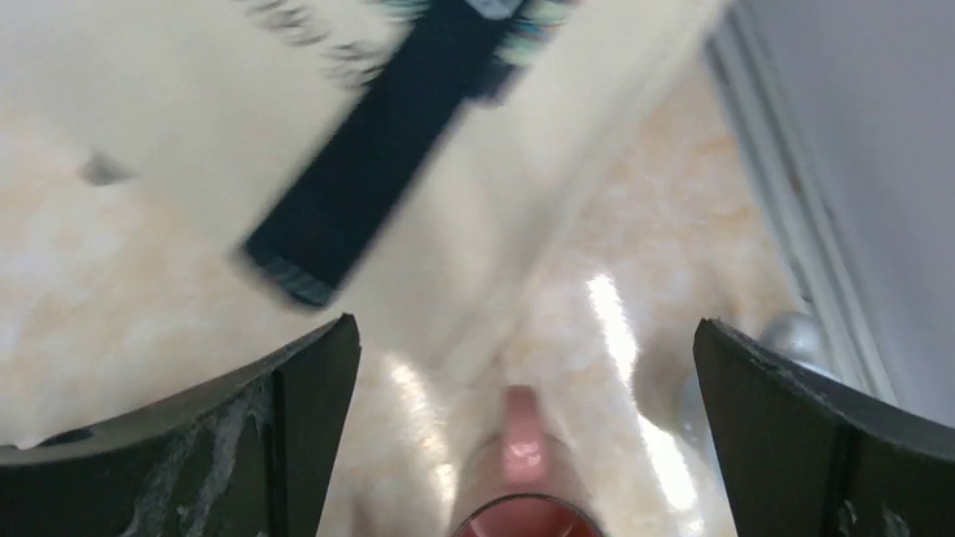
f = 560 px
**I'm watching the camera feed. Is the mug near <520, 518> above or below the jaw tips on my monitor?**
Below.

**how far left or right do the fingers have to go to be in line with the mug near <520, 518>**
1.0 centimetres left.

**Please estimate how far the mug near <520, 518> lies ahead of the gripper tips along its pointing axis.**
2.2 centimetres.

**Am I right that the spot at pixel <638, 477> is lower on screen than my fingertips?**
Yes.

